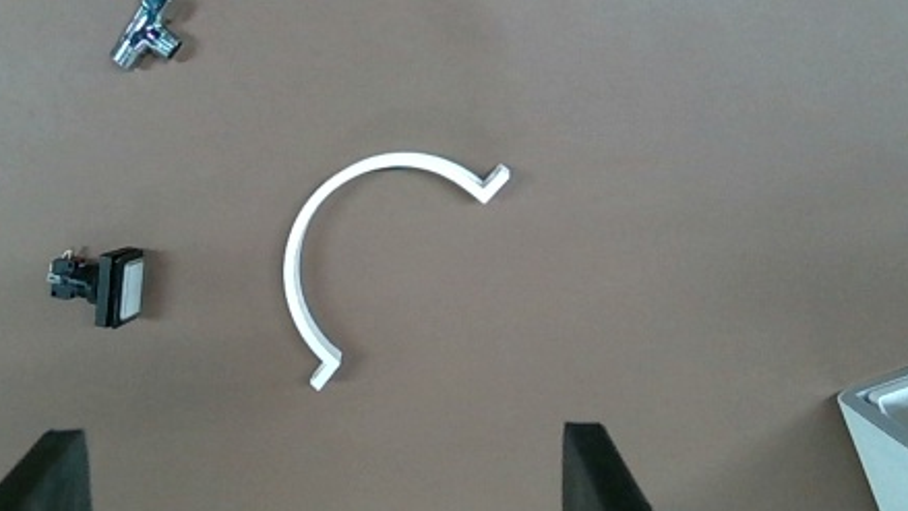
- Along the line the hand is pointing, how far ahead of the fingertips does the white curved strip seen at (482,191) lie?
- 38 cm more.
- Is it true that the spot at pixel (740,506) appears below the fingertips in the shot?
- Yes.
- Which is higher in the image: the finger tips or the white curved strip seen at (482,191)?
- The white curved strip seen at (482,191) is higher in the image.
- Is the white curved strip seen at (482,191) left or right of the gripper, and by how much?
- Close to 8 cm right.
